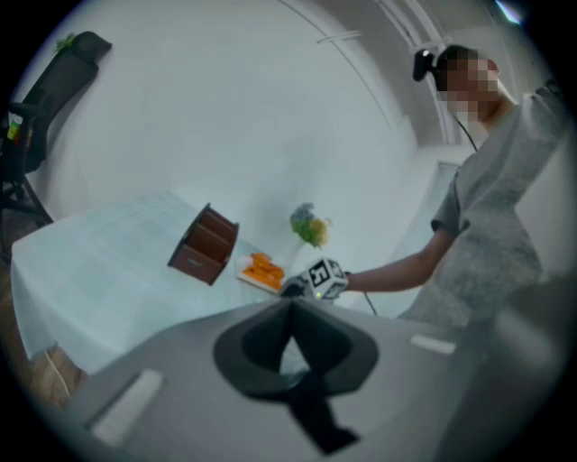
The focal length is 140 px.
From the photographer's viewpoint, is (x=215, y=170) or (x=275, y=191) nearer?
(x=215, y=170)

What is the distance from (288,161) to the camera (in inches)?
25.19

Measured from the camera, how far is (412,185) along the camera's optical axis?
0.957 m

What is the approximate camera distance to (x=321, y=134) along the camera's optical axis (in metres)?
0.653

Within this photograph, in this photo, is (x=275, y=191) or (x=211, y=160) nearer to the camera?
(x=211, y=160)

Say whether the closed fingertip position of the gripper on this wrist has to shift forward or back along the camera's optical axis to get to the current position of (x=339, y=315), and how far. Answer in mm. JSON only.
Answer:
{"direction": "back", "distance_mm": 42}

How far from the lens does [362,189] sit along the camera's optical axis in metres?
0.880

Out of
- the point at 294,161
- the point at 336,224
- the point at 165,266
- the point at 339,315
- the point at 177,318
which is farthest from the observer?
the point at 336,224

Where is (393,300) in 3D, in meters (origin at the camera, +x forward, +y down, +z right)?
(0.689, 0.431, 0.655)

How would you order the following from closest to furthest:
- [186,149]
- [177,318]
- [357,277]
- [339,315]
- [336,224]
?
[339,315] → [177,318] → [357,277] → [186,149] → [336,224]

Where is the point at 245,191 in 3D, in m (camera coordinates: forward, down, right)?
(0.609, -0.191, -0.210)

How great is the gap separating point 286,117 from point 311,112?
0.524 ft

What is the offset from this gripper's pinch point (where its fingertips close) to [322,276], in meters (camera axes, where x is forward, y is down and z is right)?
(0.175, 0.043, 0.062)

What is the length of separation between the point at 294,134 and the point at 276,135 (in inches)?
3.79

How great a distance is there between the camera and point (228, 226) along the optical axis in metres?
0.325

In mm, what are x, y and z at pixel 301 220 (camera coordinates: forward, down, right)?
(609, -53, 51)

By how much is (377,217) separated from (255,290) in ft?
3.610

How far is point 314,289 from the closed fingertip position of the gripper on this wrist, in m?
0.199

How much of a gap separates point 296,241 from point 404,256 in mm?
793

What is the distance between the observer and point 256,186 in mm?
620

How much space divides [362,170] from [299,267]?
792 millimetres

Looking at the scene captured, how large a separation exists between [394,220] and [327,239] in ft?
2.476

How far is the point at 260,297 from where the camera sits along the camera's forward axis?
1.170 feet

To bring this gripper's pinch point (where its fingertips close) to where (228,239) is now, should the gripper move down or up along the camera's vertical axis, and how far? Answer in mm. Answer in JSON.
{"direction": "up", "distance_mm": 35}

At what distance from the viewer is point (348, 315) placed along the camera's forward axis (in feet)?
0.216

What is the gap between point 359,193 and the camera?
0.874 m

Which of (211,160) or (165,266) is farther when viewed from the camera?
(211,160)
